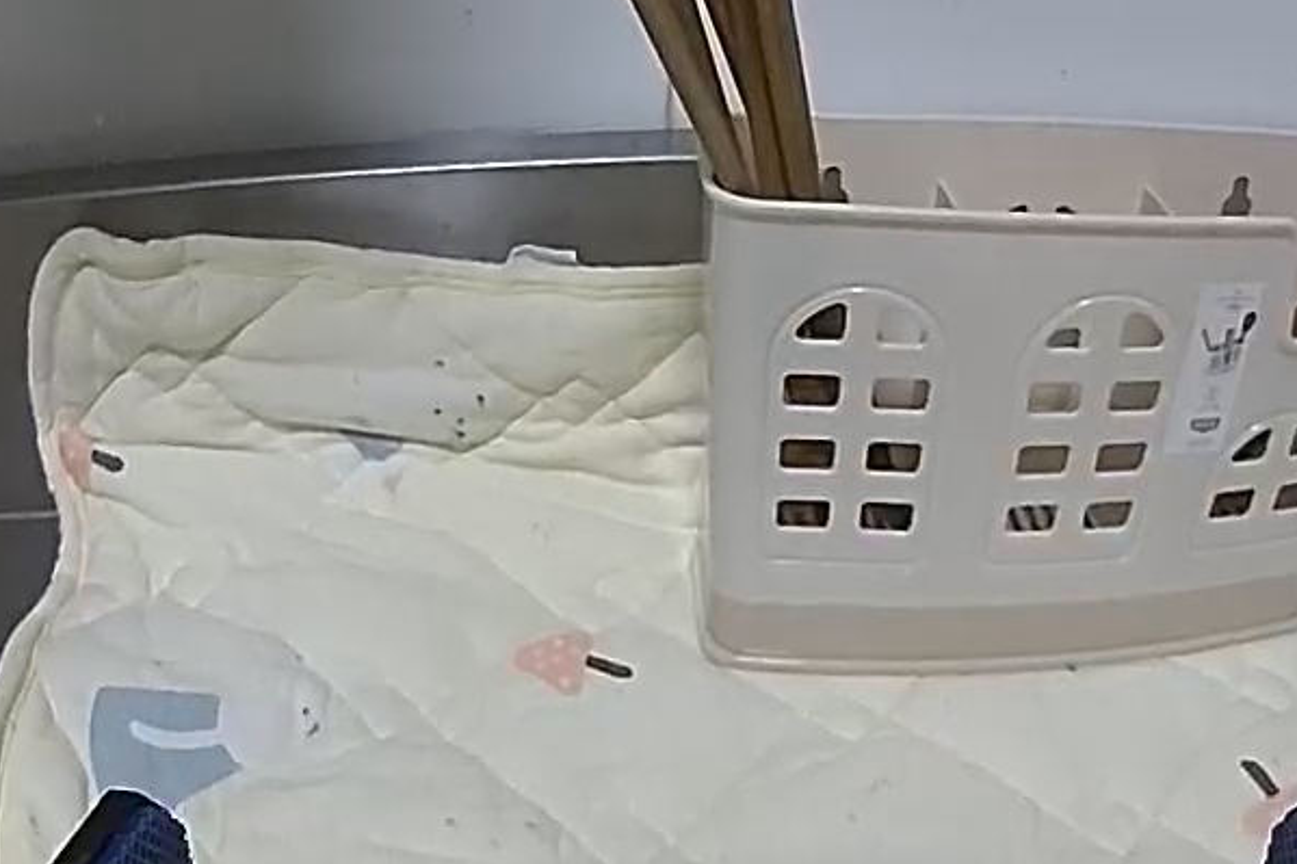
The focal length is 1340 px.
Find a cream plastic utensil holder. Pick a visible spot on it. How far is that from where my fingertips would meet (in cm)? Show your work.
Where the fingertips would meet: at (725, 777), depth ≈ 13.1 cm
Cream plastic utensil holder: at (1020, 403), depth ≈ 33.2 cm
Ahead = object depth - fingertip depth = 33.2 - 13.1 = 20.1 cm
Right of the fingertips ≈ 7.4 cm
Down from the fingertips ≈ -4.1 cm
Straight-line distance = sqrt(ahead^2 + right^2 + down^2) = sqrt(20.1^2 + 7.4^2 + (-4.1)^2) = 21.8 cm
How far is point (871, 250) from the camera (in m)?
0.308
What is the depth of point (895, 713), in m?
0.364
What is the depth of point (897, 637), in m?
0.372
